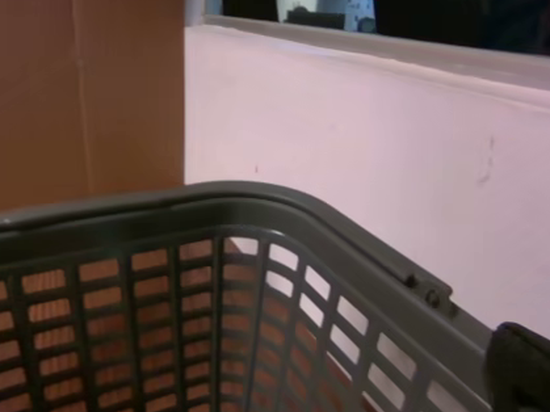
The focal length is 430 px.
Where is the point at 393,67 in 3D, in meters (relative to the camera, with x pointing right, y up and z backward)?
(0.110, 0.130, -0.409)

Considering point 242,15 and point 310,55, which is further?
point 242,15

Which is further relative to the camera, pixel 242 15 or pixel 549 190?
pixel 242 15

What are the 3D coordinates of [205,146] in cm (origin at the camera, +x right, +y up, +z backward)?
(-14.0, 11.9, -84.3)

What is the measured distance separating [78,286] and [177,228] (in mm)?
78

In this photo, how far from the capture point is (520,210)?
1.046 feet

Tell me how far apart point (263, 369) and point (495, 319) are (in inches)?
7.39

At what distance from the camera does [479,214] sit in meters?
0.349

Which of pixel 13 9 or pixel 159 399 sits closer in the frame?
pixel 159 399

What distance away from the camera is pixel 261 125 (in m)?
0.636

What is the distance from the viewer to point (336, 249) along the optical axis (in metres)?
0.278

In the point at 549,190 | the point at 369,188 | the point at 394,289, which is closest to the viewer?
the point at 394,289

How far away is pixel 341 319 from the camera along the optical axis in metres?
0.281

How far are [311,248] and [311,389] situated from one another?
0.338 feet

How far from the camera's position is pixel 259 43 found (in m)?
0.613

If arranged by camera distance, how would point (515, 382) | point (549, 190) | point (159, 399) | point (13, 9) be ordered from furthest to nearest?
point (13, 9) > point (159, 399) > point (549, 190) > point (515, 382)

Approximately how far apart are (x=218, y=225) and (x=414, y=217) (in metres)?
0.192

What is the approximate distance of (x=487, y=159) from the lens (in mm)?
337

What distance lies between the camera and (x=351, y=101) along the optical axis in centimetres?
46.3

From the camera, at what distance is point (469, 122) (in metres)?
0.346

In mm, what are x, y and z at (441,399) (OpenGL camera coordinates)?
(87, -102, -231)

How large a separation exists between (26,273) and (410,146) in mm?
329

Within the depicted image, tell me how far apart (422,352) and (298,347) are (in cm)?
11.4
